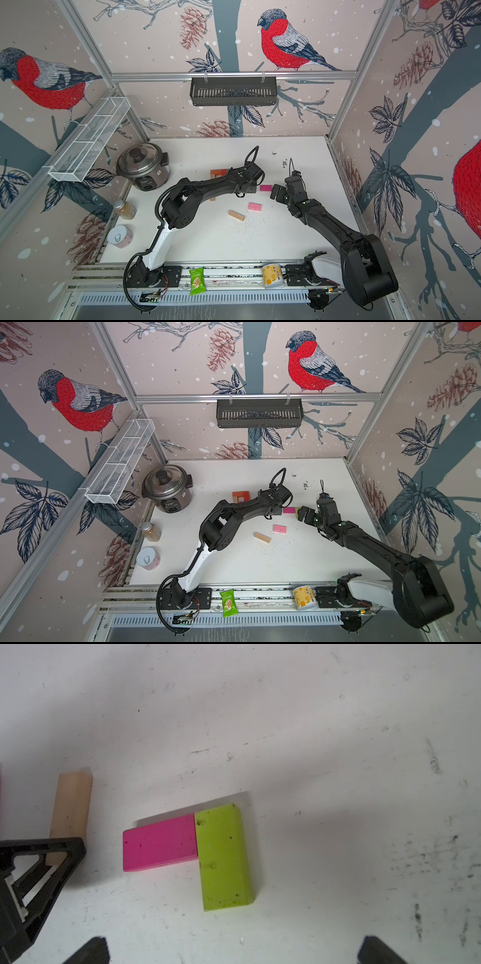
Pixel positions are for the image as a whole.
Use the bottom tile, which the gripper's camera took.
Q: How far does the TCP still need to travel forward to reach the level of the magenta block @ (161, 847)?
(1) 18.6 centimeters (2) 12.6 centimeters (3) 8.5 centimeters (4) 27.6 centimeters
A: 3
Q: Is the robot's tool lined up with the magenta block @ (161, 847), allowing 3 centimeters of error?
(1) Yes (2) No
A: 2
